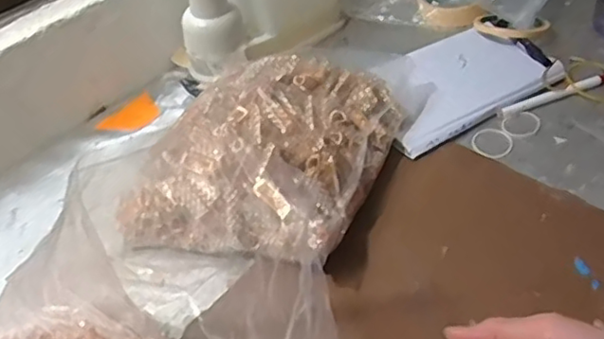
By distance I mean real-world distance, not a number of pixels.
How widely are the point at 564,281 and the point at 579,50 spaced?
0.343m

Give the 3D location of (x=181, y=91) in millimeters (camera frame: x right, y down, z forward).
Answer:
(-138, -93, 756)

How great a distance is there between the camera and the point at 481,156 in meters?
0.586

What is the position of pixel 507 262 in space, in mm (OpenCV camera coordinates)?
(167, 76, 492)

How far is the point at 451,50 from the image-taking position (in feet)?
2.341

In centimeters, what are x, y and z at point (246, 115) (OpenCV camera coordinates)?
(-4.8, -4.8, 56.0)

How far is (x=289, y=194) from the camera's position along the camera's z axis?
1.680 ft

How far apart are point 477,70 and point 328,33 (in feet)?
0.695

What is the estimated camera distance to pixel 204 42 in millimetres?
738

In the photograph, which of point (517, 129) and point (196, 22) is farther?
point (196, 22)

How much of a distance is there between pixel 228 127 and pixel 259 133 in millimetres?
31

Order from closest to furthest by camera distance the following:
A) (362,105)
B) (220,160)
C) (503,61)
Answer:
(220,160)
(362,105)
(503,61)

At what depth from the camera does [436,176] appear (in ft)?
1.882

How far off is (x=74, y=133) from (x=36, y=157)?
4.8 centimetres

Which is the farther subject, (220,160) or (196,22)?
(196,22)

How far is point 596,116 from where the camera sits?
59.3 centimetres

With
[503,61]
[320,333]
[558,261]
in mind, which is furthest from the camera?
[503,61]

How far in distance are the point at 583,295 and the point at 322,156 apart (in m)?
0.234

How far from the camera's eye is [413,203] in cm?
55.3

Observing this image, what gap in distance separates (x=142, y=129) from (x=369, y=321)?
367 millimetres

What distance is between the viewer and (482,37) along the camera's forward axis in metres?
0.721

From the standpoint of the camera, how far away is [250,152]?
527 millimetres

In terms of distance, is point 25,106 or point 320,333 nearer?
point 320,333
